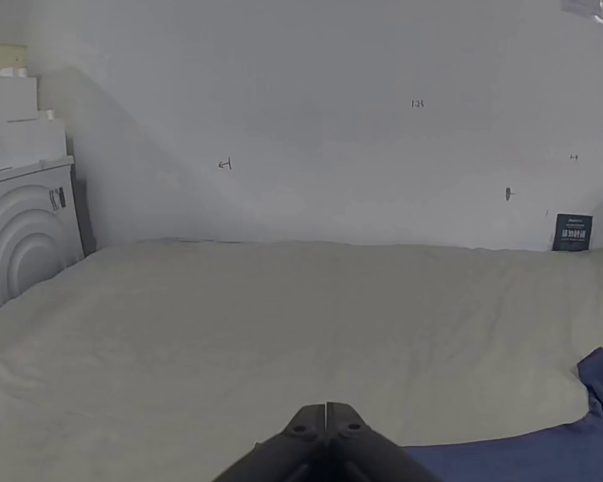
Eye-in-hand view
measured depth of point (296, 228)	121.6cm
point (555, 349) range from camera	48.1cm
spatial distance point (555, 349) to point (241, 338)	55.3cm
distance camera to point (559, 363)	44.6cm
point (241, 338) depth	58.7cm
